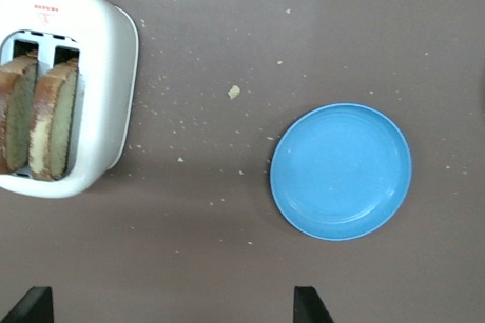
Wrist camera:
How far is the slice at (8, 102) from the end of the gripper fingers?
258 mm.

